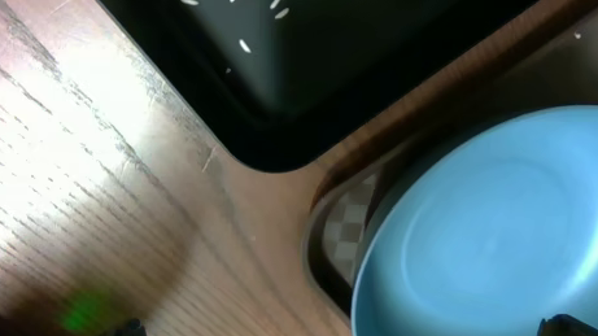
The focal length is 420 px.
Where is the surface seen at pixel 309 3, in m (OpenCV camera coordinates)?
(0.005, -0.075, 0.196)

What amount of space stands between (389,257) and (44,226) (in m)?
0.184

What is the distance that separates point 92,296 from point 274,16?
179 mm

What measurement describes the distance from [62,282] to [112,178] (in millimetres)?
68

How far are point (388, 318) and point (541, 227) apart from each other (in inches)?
4.50

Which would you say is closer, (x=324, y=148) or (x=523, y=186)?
(x=324, y=148)

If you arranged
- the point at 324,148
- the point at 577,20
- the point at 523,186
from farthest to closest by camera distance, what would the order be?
the point at 523,186 → the point at 577,20 → the point at 324,148

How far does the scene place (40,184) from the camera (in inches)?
8.49

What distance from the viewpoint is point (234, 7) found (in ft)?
0.635

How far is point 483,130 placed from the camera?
18.9 cm

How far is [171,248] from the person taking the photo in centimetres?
23.6

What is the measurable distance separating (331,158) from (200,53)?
8.2cm

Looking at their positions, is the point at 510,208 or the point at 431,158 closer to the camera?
the point at 431,158

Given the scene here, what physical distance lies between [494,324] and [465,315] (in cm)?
2.4

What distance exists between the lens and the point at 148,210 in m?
0.227

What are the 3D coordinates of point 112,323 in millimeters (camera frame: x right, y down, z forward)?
(-107, 90, 249)

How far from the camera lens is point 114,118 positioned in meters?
0.208

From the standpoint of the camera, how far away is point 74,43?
195 millimetres

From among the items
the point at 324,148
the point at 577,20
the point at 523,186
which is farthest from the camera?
the point at 523,186

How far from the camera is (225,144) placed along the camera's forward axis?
0.564ft

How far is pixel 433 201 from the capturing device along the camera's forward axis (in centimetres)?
23.6

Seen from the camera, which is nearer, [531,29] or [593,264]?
[531,29]

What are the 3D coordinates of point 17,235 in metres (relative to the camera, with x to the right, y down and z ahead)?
(-0.140, 0.034, 0.224)
